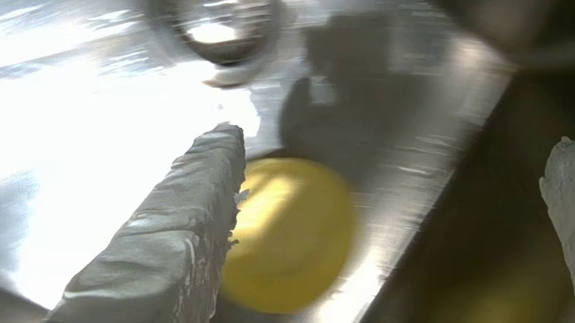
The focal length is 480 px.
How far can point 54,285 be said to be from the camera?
396 mm

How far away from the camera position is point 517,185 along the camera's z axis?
337 millimetres

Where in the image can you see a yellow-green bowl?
(287,235)

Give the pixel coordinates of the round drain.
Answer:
[221, 7]

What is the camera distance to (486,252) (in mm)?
334

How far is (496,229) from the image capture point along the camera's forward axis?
0.34m

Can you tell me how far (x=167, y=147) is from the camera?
1.303ft

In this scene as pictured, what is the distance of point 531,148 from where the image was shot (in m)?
0.34

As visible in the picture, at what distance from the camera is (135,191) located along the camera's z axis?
1.301 feet
